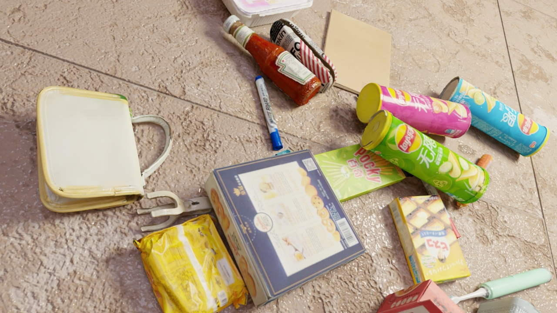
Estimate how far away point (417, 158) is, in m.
0.632
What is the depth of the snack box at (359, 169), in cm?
67.0
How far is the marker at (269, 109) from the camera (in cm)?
67.9
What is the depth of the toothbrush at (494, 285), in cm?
64.3
